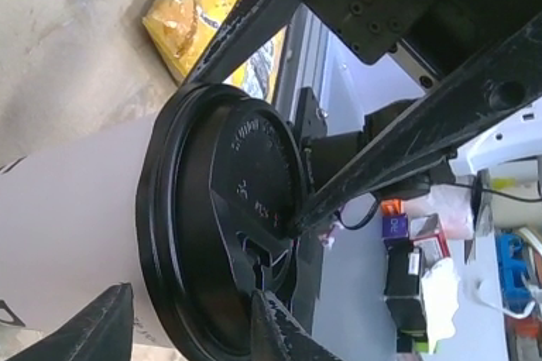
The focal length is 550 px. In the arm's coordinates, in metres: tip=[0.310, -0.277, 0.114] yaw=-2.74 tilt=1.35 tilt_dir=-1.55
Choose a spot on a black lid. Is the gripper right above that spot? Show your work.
Black lid: pixel (220, 186)
Going straight down, the gripper lands at: (189, 299)
Error right in the image ~ -0.003 m
Error up in the image ~ 0.028 m
Image right, in the arm's axes = (cos(yaw), sin(yaw)) = (cos(-2.74), sin(-2.74)) = (-0.920, -0.391)
Image up, in the arm's axes = (-sin(yaw), cos(yaw)) = (0.391, -0.920)
Move = error right * image right + error up * image up = -0.003 * (-0.920, -0.391) + 0.028 * (0.391, -0.920) = (0.014, -0.025) m
New position = tip + move = (0.310, -0.277) + (0.014, -0.025) = (0.324, -0.302) m
Length of the move = sqrt(0.014**2 + (-0.025)**2) = 0.029 m
Lined up (within 0.02 m)? 0.029 >= 0.02, so no
